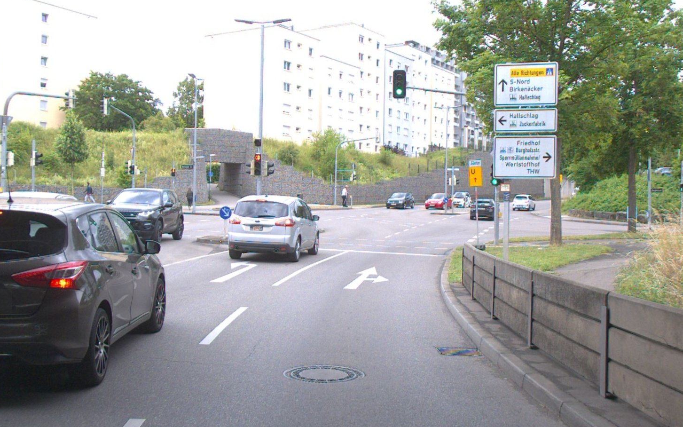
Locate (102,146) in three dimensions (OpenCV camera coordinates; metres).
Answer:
(-21.38, -5.70, 67.57)

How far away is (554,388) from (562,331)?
1.05 m

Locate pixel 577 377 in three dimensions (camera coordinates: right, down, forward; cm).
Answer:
(207, 138, 671)

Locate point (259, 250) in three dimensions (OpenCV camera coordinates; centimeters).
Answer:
(-213, 92, 1967)

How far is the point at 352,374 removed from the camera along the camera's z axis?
7.19 m

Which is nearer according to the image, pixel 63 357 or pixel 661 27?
pixel 63 357

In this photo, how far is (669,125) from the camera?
32.9 m

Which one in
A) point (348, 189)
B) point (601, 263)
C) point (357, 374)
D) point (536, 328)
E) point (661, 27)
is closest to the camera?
point (357, 374)

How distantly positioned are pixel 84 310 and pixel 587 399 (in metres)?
3.95

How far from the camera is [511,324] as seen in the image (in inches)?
366

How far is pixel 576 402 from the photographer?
5.86 metres

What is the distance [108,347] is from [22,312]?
1269mm

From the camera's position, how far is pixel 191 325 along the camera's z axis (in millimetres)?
9844

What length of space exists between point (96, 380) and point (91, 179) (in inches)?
2313

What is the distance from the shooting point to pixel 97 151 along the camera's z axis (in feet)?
219

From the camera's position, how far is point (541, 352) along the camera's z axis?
7.98 metres

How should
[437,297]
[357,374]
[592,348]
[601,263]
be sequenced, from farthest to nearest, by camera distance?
[601,263] → [437,297] → [357,374] → [592,348]

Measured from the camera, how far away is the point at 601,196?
6124cm

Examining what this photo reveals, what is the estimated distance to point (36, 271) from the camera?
18.6 ft

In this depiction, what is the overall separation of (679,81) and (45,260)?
1347 inches

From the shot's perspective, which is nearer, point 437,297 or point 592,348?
point 592,348

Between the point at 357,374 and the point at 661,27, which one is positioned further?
the point at 661,27

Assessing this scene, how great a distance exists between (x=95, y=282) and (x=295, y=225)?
13.5 metres
